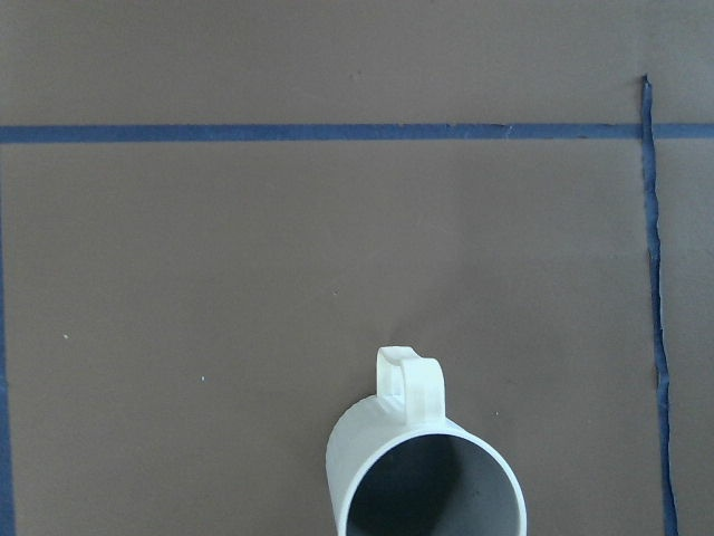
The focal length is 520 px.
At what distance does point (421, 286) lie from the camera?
329mm

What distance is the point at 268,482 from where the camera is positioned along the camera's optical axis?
0.309 meters

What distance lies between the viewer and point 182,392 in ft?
1.001

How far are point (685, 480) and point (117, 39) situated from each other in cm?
45.7

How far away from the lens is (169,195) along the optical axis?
0.311 metres

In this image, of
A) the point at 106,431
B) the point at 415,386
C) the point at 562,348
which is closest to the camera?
the point at 415,386

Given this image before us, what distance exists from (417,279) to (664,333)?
170 mm

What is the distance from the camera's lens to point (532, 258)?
1.112 feet

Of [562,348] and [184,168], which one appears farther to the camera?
[562,348]

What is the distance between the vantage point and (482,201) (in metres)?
0.338

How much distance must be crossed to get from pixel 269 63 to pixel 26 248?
18.1 cm

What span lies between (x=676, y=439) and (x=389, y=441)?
0.724ft

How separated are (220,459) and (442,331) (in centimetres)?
15.5

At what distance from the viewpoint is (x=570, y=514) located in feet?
1.080

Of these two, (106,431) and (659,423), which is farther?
(659,423)

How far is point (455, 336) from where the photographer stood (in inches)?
12.94

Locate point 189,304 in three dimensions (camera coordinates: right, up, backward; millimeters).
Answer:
(-100, -20, -309)

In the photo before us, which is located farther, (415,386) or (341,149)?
(341,149)

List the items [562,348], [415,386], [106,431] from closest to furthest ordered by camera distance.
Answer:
[415,386] < [106,431] < [562,348]

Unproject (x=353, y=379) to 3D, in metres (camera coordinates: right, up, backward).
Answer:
(-0.003, -0.066, -0.317)

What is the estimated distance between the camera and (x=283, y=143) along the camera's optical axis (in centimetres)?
32.3

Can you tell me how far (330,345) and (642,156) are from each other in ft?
0.800

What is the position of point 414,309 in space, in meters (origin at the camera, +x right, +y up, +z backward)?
(0.036, -0.024, -0.327)
